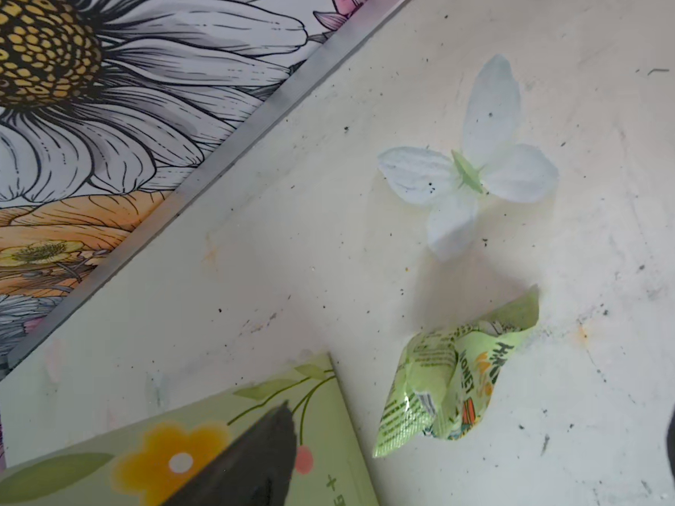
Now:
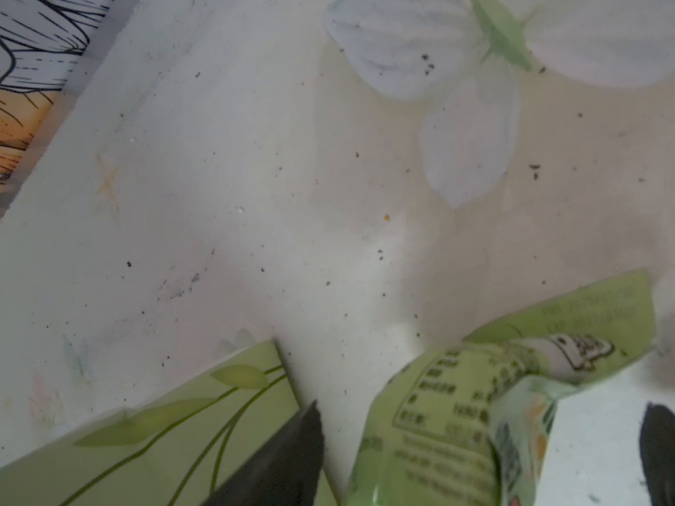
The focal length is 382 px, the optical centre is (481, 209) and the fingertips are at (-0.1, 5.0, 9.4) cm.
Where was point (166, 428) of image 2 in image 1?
[274, 393]
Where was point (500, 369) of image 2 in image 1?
[461, 327]
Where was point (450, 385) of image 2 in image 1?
[439, 334]
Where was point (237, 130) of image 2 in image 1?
[316, 220]
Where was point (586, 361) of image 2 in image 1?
[504, 332]
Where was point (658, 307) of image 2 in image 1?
[544, 309]
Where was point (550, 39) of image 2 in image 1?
[490, 179]
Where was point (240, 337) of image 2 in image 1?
[302, 355]
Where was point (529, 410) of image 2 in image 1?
[479, 360]
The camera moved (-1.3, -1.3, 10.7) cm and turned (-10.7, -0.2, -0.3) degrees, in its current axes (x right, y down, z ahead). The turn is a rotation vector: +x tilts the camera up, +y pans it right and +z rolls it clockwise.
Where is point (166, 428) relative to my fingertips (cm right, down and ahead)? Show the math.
Same point in image 1: (274, 393)
Lens distortion: small
With the camera's turn undone = (274, 393) rotated by (10.7, 0.2, 0.3) degrees = (289, 310)
Shift in x = 289 − 166 = 123 px
Pixels from centre = 289 − 481 = -192 px
Depth = (focal length × move right − pixels from centre × move ahead) ÷ shift = (382 × (-1.3) − (-192) × 10.7) ÷ 123 = (-496.6 − (-2054.4)) ÷ 123 = 1557.8 ÷ 123 = 12.7 cm
Right of the camera ≈ -10.5 cm
Down from the camera ≈ 6.8 cm
From the fingertips = (right, down, depth) − fingertips = (-10.5, 6.8, 12.7) − (-0.1, 5.0, 9.4) = (-10.4, 1.8, 3.3) cm
Between the fingers? no
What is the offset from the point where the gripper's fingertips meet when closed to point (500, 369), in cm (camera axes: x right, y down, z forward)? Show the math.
Same point in image 1: (461, 327)
Lens distortion: small
With the camera's turn undone = (461, 327) rotated by (10.7, 0.2, 0.3) degrees = (463, 252)
Shift in y = 252 − 369 = -117 px
Pixels from centre = 252 − 209 = 43 px
Depth = (focal length × move down − pixels from centre × move ahead) ÷ shift = (382 × (-1.3) − 43 × 10.7) ÷ (-117) = (-496.6 − 460.1) ÷ (-117) = -956.7 ÷ (-117) = 8.2 cm
Right of the camera ≈ 0.4 cm
Down from the camera ≈ 3.2 cm
From the fingertips = (right, down, depth) − fingertips = (0.4, 3.2, 8.2) − (-0.1, 5.0, 9.4) = (0.5, -1.8, -1.2) cm
Between the fingers? no
